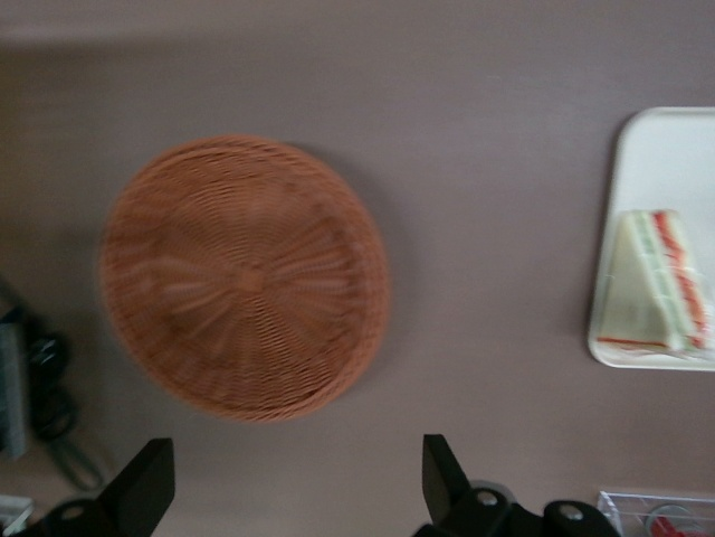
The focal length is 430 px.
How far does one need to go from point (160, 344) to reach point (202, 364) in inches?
2.02

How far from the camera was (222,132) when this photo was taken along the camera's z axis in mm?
446

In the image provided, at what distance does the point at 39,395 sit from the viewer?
509 mm

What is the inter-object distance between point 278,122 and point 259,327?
220 mm

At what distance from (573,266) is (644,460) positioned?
0.255 meters

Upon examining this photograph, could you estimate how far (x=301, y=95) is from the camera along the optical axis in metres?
0.432

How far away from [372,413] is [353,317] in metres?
0.135

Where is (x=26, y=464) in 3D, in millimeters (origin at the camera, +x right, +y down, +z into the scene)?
(-445, 253, 575)

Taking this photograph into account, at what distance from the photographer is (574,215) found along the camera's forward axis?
0.443m

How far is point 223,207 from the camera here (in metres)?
0.452

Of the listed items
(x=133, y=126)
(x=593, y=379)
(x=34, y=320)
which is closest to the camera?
(x=133, y=126)

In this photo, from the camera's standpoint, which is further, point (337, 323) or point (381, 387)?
point (381, 387)

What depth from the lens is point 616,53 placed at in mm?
402

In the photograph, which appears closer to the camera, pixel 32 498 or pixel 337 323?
pixel 337 323

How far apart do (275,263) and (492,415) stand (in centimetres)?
30.5

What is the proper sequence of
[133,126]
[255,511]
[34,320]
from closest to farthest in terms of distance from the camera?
[133,126], [34,320], [255,511]

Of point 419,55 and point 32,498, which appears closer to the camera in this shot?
point 419,55

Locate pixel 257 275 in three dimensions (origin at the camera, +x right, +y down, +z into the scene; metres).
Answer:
(-0.111, 0.002, 0.468)

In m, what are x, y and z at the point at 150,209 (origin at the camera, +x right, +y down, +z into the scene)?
(-0.213, -0.065, 0.438)

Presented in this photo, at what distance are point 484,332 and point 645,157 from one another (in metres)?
0.236

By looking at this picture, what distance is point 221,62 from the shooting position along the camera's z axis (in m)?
0.430

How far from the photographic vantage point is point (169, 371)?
473 millimetres

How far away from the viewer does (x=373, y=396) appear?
51.0 cm
